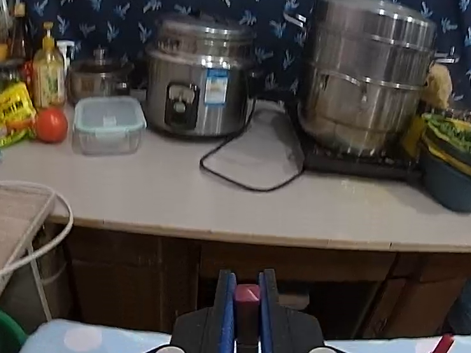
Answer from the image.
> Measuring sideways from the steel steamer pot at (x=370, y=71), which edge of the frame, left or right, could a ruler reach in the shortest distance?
right
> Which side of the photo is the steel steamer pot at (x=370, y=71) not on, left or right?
left
